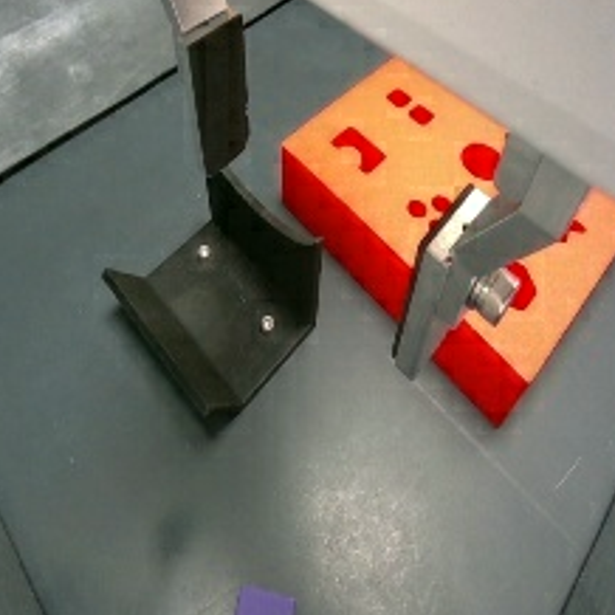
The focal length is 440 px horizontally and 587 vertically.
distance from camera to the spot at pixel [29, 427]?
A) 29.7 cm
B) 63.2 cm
A

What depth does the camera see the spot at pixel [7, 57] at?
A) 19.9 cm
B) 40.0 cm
B

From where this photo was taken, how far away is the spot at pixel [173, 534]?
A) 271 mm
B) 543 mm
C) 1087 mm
A

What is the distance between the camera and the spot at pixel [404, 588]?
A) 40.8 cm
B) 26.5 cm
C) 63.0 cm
B

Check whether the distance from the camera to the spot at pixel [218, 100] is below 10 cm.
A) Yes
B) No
B

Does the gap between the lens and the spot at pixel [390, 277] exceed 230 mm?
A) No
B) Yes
B

